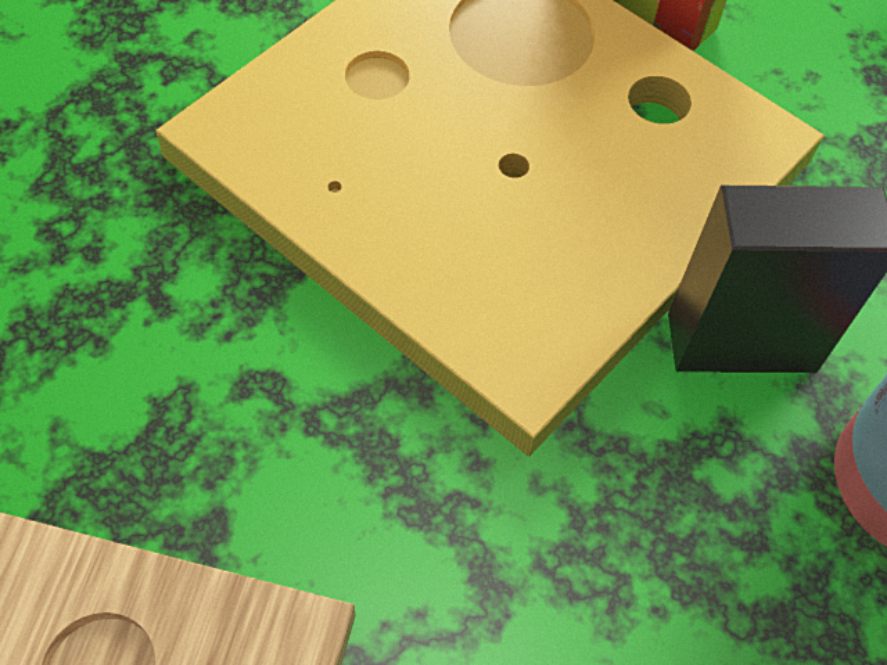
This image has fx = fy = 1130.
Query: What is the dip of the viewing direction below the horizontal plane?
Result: 60°
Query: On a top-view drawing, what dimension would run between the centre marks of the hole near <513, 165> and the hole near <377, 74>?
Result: 5.7 cm
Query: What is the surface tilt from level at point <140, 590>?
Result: 0°
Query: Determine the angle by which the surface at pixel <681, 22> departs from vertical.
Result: 0°
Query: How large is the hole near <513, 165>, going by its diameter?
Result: 1.0 cm
